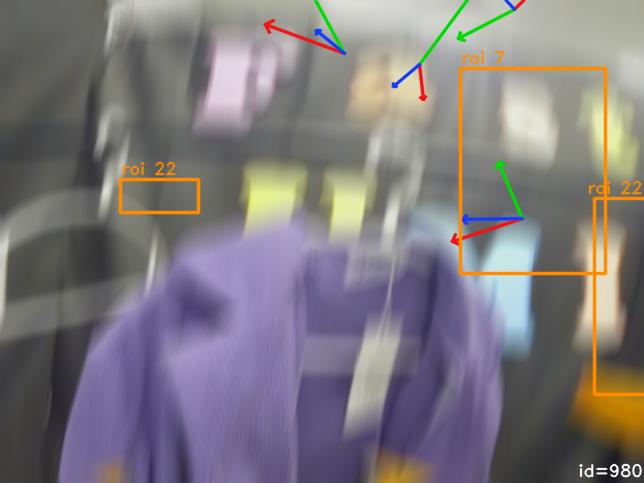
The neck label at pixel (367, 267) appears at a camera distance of 0.337 m.
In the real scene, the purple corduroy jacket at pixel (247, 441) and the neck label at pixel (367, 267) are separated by 0.184 m, point to point.
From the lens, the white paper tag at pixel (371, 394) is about 0.343 m away.
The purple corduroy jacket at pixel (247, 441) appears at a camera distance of 0.197 m.
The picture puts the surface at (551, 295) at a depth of 0.954 m.
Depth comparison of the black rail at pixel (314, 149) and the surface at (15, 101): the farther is the surface at (15, 101).
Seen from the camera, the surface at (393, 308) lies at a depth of 0.353 m.
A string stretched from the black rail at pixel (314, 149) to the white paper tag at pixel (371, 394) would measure 0.243 m.
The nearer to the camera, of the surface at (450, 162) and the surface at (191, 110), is the surface at (450, 162).
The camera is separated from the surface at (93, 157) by 1.035 m.
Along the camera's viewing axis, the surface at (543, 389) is 0.913 m out.
